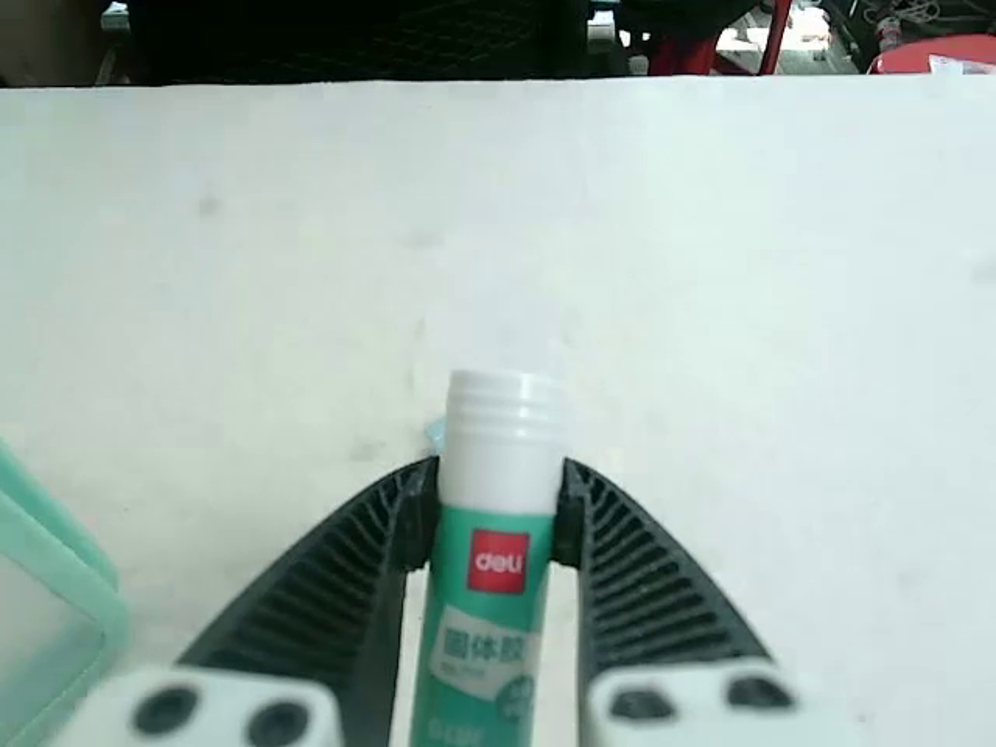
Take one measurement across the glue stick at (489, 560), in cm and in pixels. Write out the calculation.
Actual size ≈ 2.1 cm
Endpoints: (432, 555), (548, 567)
Size in pixels = √((548 − 432)² + (567 − 555)²) = 117 px
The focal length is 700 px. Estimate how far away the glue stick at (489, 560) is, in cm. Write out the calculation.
Depth = focal length × actual size / size in pixels = 700 × 2.1 / 117 = 12.6 cm
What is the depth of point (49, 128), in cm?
39.0
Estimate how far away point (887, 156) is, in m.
0.420
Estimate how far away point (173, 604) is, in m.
0.241
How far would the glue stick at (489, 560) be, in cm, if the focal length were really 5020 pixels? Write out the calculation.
Depth = focal length × actual size / size in pixels = 5020 × 2.1 / 117 = 90.1 cm
